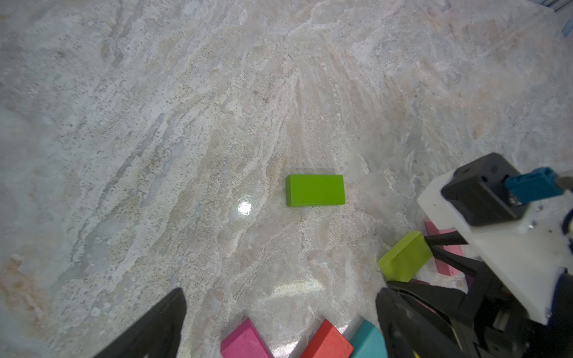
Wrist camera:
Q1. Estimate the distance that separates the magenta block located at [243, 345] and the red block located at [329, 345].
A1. About 77 millimetres, straight-line.

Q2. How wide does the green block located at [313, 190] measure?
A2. Maybe 29 millimetres.

